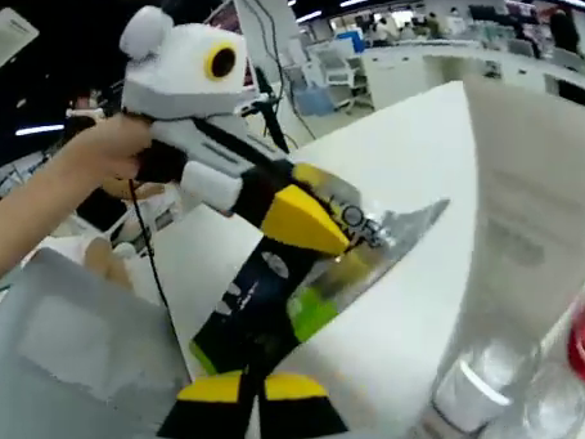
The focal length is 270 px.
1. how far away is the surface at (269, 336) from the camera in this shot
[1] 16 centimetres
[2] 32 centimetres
1
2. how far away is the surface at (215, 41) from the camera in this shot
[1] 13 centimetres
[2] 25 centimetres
1
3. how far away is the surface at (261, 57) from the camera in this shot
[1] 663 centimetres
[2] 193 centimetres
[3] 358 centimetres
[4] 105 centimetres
3
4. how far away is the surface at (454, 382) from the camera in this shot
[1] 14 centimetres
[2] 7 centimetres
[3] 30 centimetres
2
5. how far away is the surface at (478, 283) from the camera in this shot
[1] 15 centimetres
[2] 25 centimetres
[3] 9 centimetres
3
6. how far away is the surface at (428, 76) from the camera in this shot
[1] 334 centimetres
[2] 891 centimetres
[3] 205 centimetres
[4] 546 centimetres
3
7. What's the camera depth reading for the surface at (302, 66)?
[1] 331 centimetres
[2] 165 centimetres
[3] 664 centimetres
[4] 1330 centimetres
1
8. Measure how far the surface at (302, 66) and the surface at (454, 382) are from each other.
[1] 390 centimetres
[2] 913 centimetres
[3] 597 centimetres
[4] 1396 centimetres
1
